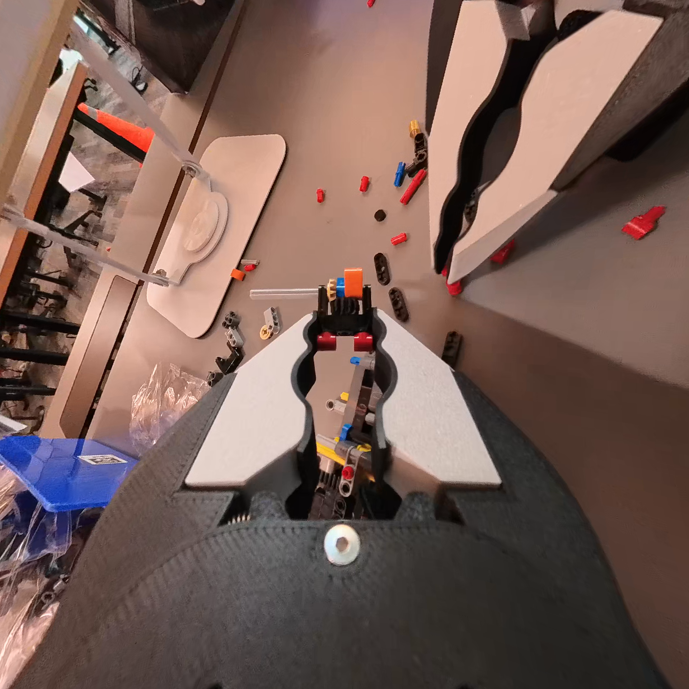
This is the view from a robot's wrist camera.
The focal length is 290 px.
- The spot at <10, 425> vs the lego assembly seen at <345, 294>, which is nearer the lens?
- The lego assembly seen at <345, 294>
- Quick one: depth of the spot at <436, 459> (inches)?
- 2.6in
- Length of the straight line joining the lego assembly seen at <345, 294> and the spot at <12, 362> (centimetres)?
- 538.5cm
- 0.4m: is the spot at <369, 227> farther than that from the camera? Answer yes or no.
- No
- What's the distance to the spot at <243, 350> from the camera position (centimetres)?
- 26.0cm
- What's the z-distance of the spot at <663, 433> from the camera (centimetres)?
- 11.5cm
